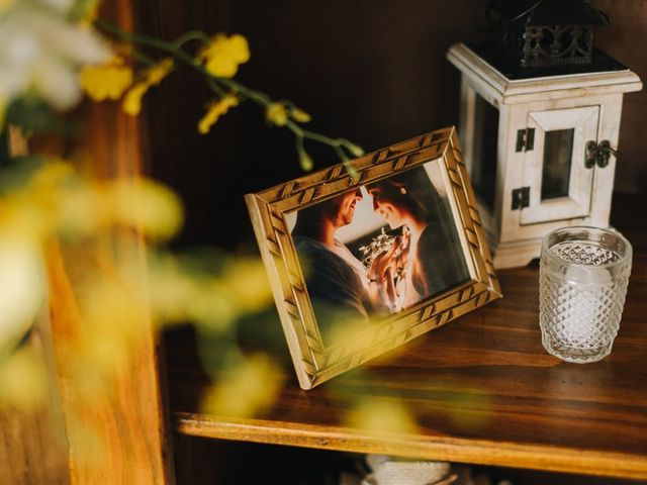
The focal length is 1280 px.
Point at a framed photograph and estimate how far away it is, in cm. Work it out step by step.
Position in the image: (373, 253)
Edge pixels: (282, 323), (468, 180)
Size in the image = sqrt((468 - 282)^2 + (323 - 180)^2) = 235 px
True size: about 19.4 cm
Depth = focal length * true size / size in the image = 1280 * 19.4 / 235 = 105.7 cm
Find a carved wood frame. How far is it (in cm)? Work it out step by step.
Position in the image: (401, 321)
Edge pixels: (282, 325), (466, 176)
Size in the image = sqrt((466 - 282)^2 + (325 - 176)^2) = 237 px
True size: about 19.3 cm
Depth = focal length * true size / size in the image = 1280 * 19.3 / 237 = 104.2 cm
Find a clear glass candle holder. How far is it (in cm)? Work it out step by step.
Position in the image: (582, 291)
Edge pixels: (574, 362), (589, 227)
Size in the image = sqrt((589 - 574)^2 + (362 - 227)^2) = 136 px
True size: about 11.1 cm
Depth = focal length * true size / size in the image = 1280 * 11.1 / 136 = 104.5 cm
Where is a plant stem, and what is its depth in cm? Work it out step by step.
Position in the image: (223, 81)
Edge pixels: (98, 20), (353, 170)
Size in the image = sqrt((353 - 98)^2 + (170 - 20)^2) = 296 px
True size: about 19.3 cm
Depth = focal length * true size / size in the image = 1280 * 19.3 / 296 = 83.5 cm
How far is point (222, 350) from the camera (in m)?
1.07
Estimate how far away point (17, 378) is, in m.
1.02
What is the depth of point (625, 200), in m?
1.31
